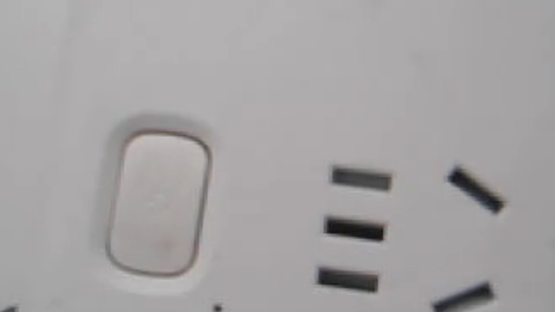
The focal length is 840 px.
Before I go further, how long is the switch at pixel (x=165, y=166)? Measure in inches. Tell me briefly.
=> I make the switch at pixel (x=165, y=166) about 0.7 inches.
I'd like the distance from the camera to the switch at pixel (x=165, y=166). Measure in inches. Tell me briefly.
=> 3.9 inches or so.
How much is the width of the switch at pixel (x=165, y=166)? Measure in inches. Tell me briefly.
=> Around 0.4 inches, I'd say.
